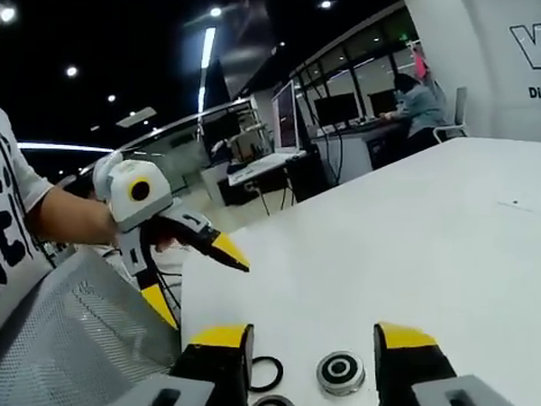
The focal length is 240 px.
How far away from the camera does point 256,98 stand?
190.75 inches

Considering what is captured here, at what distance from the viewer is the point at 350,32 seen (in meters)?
3.157

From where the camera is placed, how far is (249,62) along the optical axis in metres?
0.706

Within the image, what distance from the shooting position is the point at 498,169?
1.337 ft

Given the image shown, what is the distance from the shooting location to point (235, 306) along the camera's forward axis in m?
0.330

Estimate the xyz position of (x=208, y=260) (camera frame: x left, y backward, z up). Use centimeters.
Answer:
(13.8, -51.4, -12.4)

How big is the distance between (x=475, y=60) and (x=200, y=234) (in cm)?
237.5

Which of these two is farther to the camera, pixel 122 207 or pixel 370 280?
pixel 370 280

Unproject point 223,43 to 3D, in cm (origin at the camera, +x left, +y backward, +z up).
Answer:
(22.0, -85.5, 67.0)

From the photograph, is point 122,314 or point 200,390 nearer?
point 200,390

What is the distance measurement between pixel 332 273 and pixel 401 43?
3686 mm

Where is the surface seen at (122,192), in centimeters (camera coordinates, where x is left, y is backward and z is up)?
(15.5, -22.0, 1.2)

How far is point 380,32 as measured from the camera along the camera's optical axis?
8.936ft

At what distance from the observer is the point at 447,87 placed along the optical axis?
1.654 meters

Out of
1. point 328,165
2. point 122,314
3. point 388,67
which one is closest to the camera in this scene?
point 122,314

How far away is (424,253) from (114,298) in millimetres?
436

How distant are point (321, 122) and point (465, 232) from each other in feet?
8.203

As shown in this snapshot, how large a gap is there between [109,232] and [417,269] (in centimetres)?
39.8

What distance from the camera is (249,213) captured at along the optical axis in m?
3.143

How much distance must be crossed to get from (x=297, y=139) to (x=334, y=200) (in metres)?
0.265

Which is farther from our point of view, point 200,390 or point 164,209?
point 164,209

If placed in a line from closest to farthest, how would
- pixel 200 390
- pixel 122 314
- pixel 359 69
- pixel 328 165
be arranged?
pixel 200 390 → pixel 122 314 → pixel 328 165 → pixel 359 69

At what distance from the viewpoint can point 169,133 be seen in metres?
4.585
